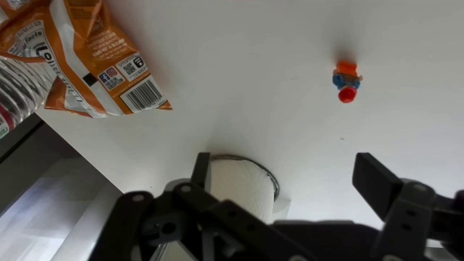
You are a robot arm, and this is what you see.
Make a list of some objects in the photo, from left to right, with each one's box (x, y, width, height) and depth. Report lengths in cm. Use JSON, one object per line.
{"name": "orange snack bag", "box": [0, 0, 171, 118], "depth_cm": 26.5}
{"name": "clear plastic bottle", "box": [0, 54, 56, 84], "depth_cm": 26.4}
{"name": "white paper towel roll", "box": [211, 160, 63, 63], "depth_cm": 33.9}
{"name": "small toy figure", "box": [332, 61, 30, 42], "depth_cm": 22.6}

